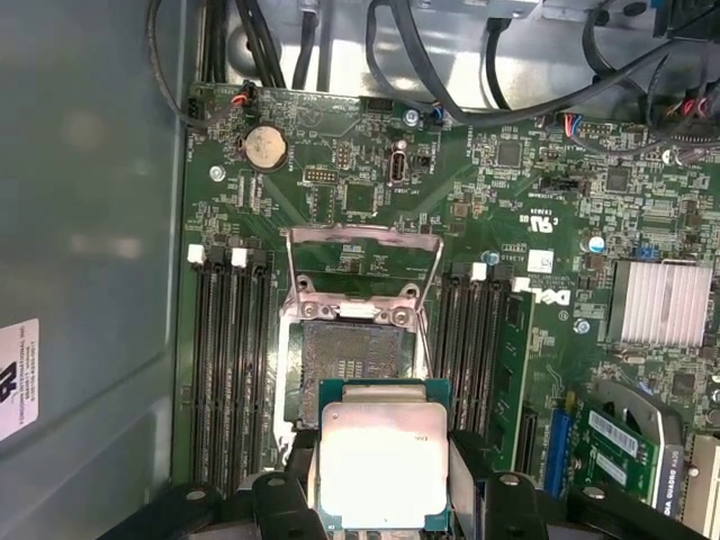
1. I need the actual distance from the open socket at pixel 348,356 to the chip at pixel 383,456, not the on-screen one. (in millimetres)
It comes to 87 millimetres.
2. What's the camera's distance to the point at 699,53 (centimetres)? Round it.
Somewhere near 22 centimetres.
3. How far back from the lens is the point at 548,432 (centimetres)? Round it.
Roughly 24 centimetres from the viewpoint.
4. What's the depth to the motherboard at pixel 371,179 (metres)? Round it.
0.23 metres.
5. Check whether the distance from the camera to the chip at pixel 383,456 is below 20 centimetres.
yes
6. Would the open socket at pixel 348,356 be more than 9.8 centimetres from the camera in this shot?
yes
